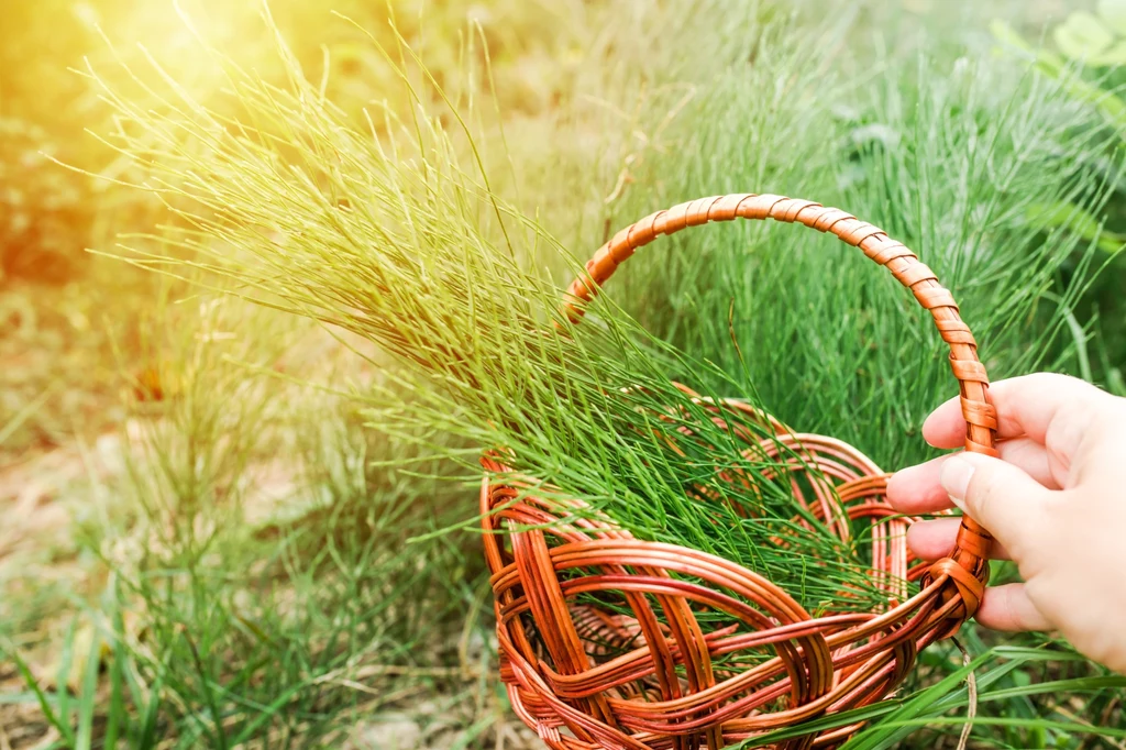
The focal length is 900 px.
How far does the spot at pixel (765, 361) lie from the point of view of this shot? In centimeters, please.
62.2 centimeters, roughly.

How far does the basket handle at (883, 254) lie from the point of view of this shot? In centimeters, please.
43.5 centimeters, roughly.

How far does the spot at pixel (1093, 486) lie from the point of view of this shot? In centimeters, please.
36.2 centimeters, roughly.

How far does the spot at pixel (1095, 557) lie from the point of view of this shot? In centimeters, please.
35.7 centimeters, roughly.

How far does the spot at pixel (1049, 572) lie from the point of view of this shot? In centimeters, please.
37.4 centimeters, roughly.

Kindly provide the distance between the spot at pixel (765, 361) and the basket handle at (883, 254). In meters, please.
About 0.194 meters apart.

